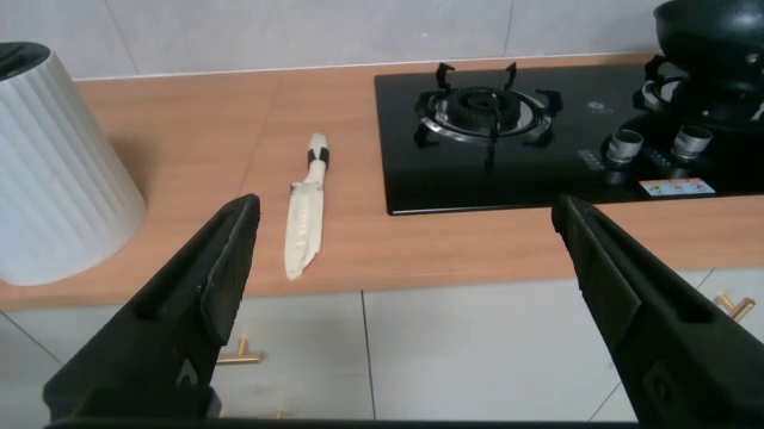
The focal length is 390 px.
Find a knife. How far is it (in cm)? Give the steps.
Pixel: (306, 215)
Opposite edges: (289, 205), (322, 208)
Apparent span = √((322 - 289)² + (208 - 205)²) = 33 px
Actual span ≈ 3.8 cm
Depth = focal length · actual span / apparent span = 390 · 3.8 / 33 = 44.9 cm
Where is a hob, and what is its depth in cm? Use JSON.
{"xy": [537, 131], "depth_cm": 54.2}
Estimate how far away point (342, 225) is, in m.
0.416
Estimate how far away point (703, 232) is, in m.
0.409
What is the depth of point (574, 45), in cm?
76.7
